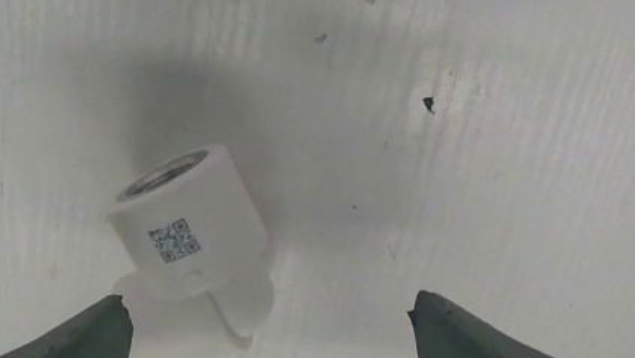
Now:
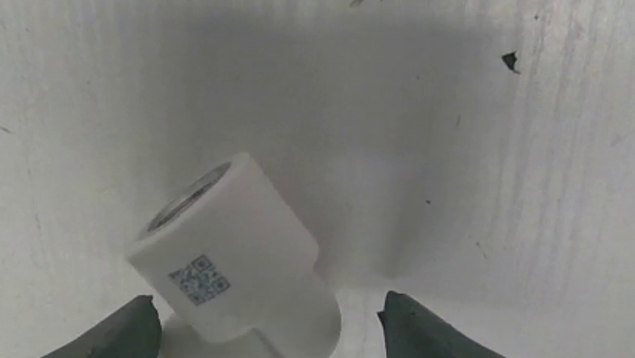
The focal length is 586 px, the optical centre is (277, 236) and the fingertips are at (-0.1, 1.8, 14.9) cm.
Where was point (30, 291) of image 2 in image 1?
out of view
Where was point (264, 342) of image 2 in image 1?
[213, 304]
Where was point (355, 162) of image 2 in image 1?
[297, 168]
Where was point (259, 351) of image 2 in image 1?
[209, 310]
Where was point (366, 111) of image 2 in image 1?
[314, 127]
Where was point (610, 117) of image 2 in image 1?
[494, 157]
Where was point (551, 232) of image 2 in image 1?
[444, 242]
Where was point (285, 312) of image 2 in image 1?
[238, 277]
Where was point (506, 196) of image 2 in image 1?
[415, 209]
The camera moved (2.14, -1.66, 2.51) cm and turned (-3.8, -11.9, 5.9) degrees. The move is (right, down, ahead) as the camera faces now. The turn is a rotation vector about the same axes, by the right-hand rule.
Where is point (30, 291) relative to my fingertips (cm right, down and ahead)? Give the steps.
Same point in image 1: out of view, so can't triangulate
Depth ≈ 18.2 cm
Right of the camera = (x - centre x) · depth / focal length = (30 - 277) · 18.2 / 586 = -7.7 cm
Down from the camera = (y - centre y) · depth / focal length = (291 - 236) · 18.2 / 586 = 1.7 cm
Offset = (right, down, depth) - fingertips = (-7.7, 1.7, 18.2) - (-0.1, 1.8, 14.9) = (-7.6, -0.1, 3.3) cm
Between the fingers? no
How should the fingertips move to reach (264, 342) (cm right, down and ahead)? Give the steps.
Same point in image 1: (213, 304)
Lens distortion: small
With the camera's turn undone = (213, 304) rotated by (3.8, 11.9, -5.9) degrees = (340, 265)
Parallax in y = 265 - 342 = -77 px
Pixels from centre = 265 - 236 = 29 px
Depth = (focal length · move down - pixels from centre · move ahead) / parallax = (586 · (-1.66) - 29 · 2.51) / (-77) = (-972.76 - 72.79) / (-77) = -1045.55 / (-77) = 13.6 cm
Right of the camera = (x - centre x) · depth / focal length = (264 - 277) · 13.6 / 586 = -0.3 cm
Down from the camera = (y - centre y) · depth / focal length = (342 - 236) · 13.6 / 586 = 2.5 cm
Offset = (right, down, depth) - fingertips = (-0.3, 2.5, 13.6) - (-0.1, 1.8, 14.9) = (-0.2, 0.7, -1.3) cm
Between the fingers? yes
